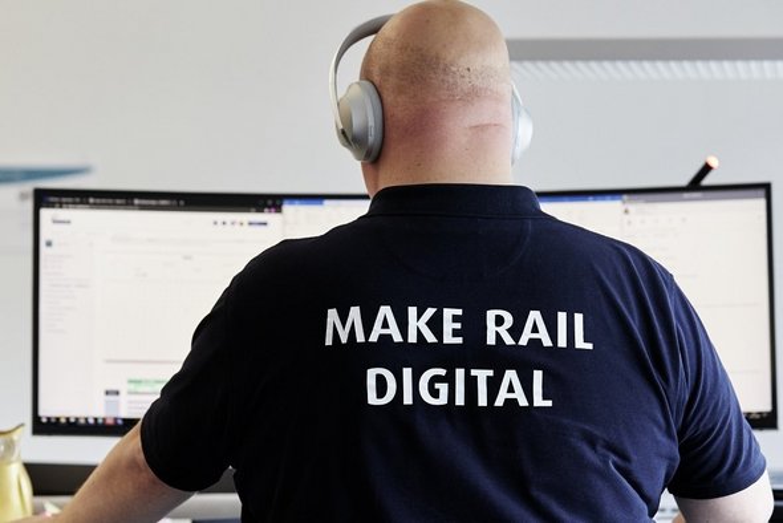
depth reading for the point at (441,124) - 5.6 ft
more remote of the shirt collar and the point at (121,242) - the point at (121,242)
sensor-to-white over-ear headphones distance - 5.7 ft
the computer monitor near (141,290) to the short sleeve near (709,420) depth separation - 2.8 ft
